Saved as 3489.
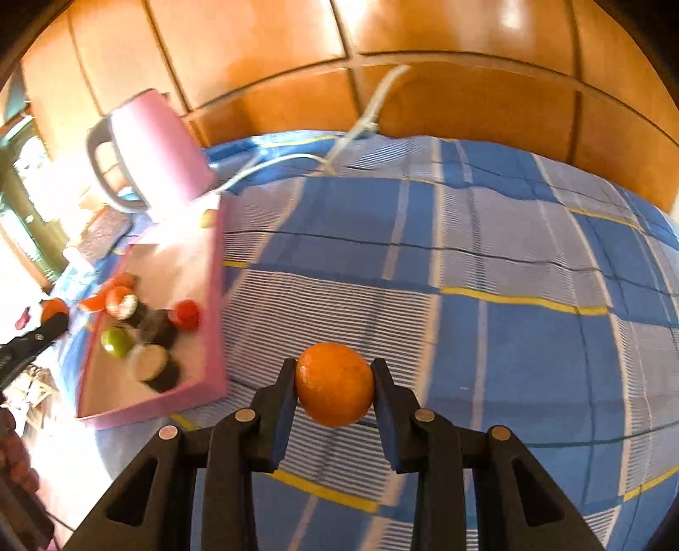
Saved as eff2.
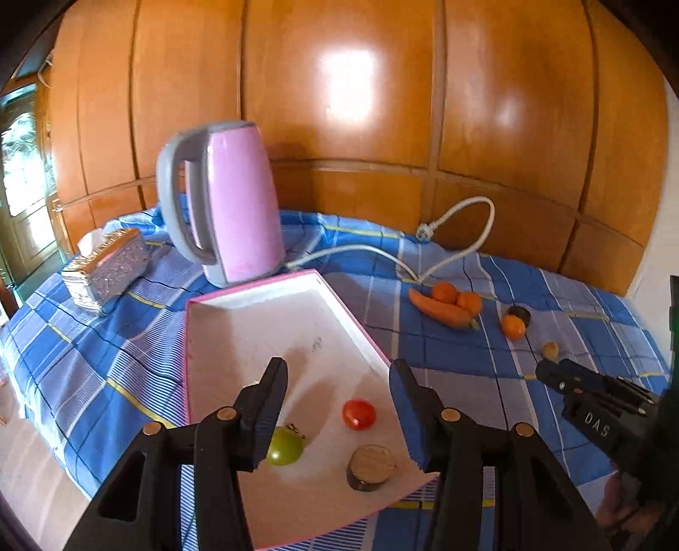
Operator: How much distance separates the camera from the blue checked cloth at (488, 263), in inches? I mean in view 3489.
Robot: 7.5 inches.
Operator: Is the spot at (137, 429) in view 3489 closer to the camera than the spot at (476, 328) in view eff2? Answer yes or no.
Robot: Yes.
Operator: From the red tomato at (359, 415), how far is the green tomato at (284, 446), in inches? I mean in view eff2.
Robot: 2.6 inches.
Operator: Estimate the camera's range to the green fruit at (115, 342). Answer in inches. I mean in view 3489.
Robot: 7.4 inches.
